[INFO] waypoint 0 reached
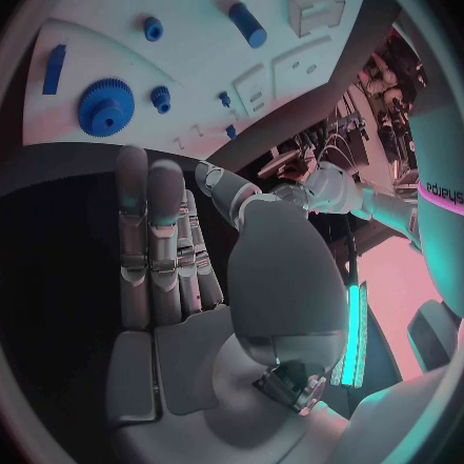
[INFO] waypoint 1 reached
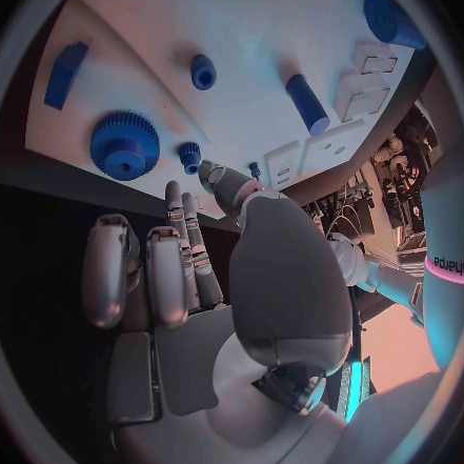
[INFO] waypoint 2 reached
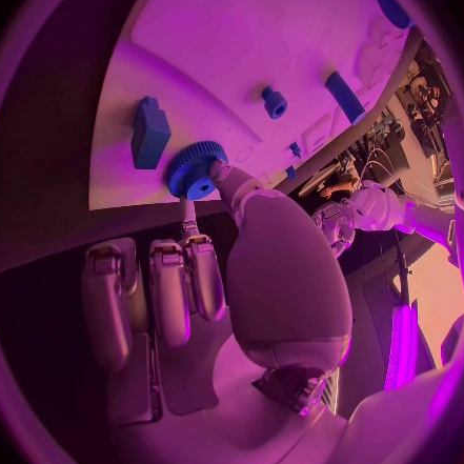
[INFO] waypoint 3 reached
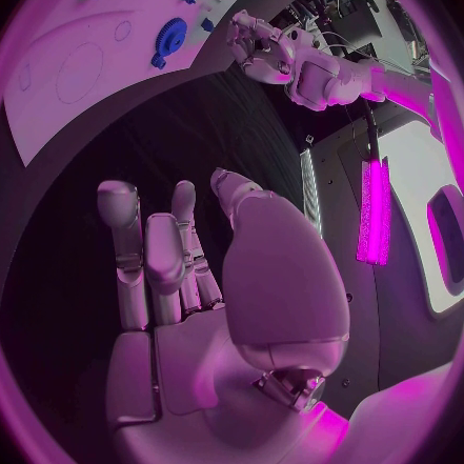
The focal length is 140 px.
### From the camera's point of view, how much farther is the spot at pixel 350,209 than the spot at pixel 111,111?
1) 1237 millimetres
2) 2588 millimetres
1

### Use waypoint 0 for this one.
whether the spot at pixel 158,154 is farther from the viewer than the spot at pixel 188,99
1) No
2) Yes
2

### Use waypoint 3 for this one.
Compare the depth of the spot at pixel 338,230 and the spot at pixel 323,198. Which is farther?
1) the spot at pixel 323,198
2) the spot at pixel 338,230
1

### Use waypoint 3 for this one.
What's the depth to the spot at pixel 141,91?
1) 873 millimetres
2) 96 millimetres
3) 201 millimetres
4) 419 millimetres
3

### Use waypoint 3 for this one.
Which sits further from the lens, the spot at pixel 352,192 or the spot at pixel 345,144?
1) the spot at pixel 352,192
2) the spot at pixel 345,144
2

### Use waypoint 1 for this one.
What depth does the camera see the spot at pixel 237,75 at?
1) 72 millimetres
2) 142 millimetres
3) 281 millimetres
1

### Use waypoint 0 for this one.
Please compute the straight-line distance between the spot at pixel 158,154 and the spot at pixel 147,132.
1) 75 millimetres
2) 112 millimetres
1

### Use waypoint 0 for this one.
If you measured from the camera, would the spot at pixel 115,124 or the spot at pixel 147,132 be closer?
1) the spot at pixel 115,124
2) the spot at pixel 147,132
1

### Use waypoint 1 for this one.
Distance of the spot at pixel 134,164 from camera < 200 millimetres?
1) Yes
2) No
1

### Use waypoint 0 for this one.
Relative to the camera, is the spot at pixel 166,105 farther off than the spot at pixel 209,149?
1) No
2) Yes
1

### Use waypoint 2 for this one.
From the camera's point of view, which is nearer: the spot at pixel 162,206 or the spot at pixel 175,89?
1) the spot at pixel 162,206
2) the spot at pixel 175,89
2

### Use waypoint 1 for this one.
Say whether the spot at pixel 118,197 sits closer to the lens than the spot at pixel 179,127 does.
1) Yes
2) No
2

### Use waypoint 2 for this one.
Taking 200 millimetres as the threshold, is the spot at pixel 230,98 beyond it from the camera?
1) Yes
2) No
2

